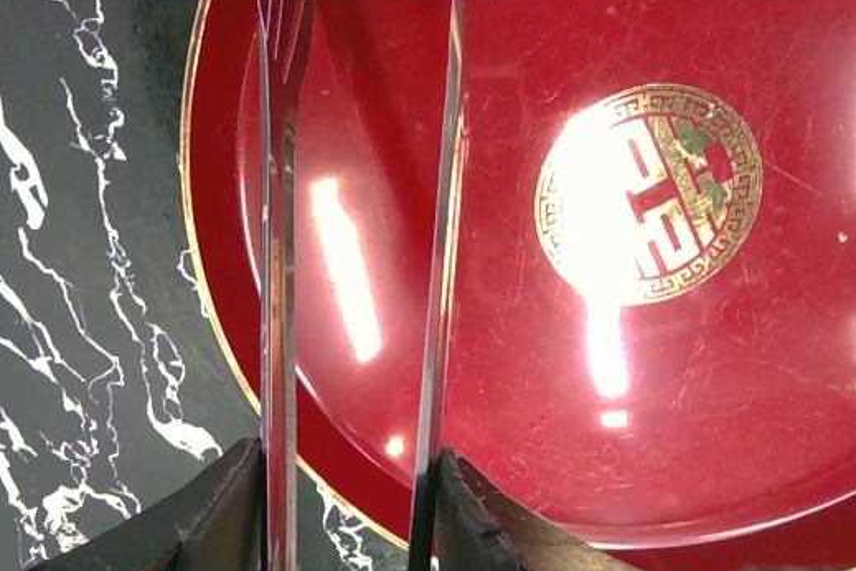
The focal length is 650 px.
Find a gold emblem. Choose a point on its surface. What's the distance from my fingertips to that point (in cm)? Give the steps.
Where the fingertips would meet: pixel (350, 464), depth ~ 14.9 cm
Gold emblem: pixel (650, 177), depth ~ 20.8 cm
Ahead = object depth - fingertip depth = 20.8 - 14.9 = 5.9 cm
Right of the fingertips ~ 9.7 cm
Down from the fingertips ~ -8.5 cm
Total distance = sqrt(ahead**2 + right**2 + down**2) = sqrt(5.9**2 + 9.7**2 + (-8.5)**2) = 14.2 cm
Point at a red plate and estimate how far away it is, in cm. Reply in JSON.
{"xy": [665, 382], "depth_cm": 23.3}
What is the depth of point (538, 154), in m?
0.211
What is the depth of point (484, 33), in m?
0.200
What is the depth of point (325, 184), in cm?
22.6
